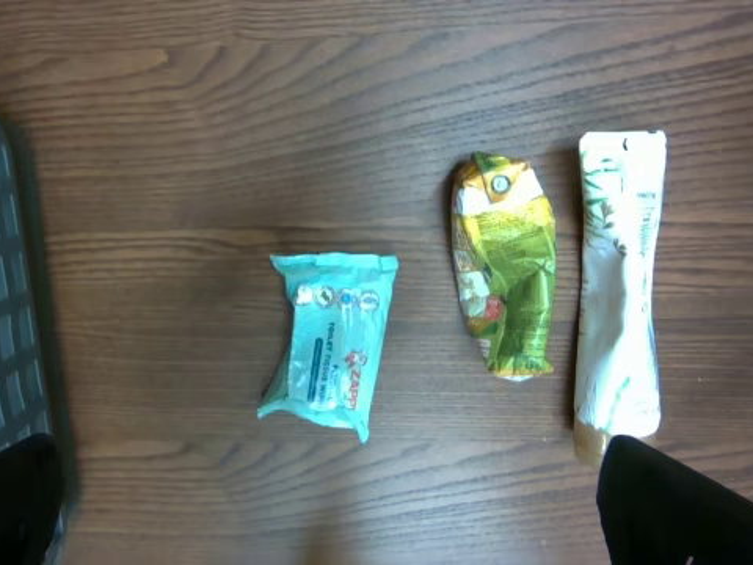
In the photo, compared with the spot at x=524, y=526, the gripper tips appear higher.
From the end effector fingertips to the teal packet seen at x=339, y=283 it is 25cm.
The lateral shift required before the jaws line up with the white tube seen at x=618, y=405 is 18cm right.
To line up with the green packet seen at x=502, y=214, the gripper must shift right.
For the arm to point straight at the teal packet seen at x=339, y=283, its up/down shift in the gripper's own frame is 8cm down.
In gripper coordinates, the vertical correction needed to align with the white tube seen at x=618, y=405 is 13cm down.
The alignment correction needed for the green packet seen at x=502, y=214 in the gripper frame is 10cm right and 2cm down.
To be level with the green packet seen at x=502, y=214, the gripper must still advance 21cm.
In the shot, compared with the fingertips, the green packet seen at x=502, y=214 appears higher.
